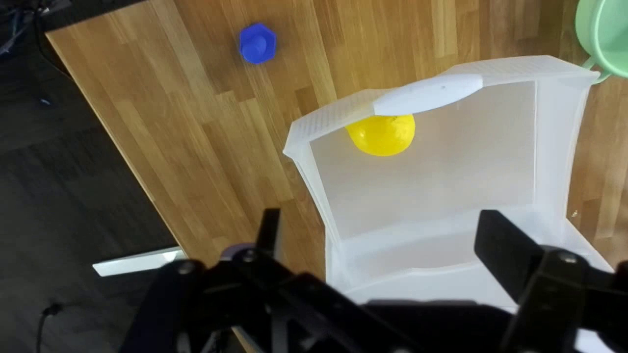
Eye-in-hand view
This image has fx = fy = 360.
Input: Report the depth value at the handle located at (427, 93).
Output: 0.286 m.
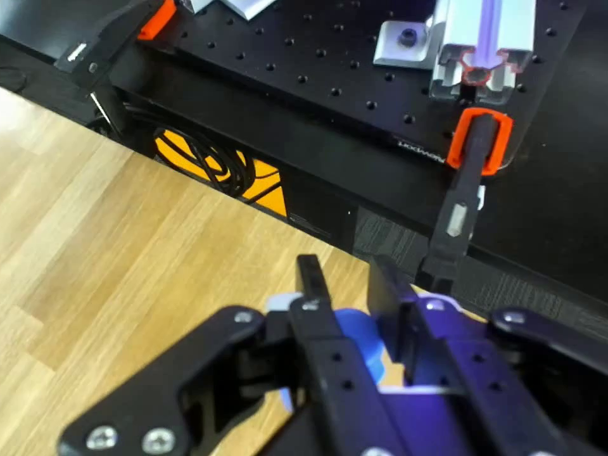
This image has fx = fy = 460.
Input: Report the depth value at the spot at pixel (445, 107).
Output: 0.305 m.
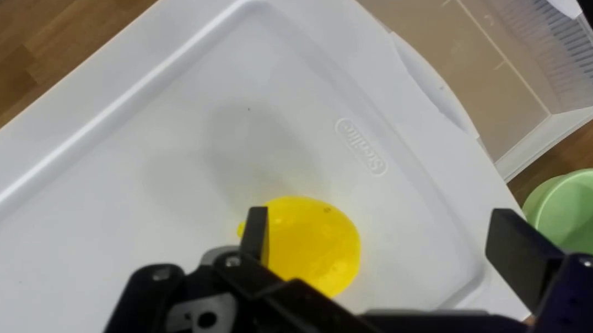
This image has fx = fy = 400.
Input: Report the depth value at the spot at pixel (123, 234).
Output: 0.229 m.
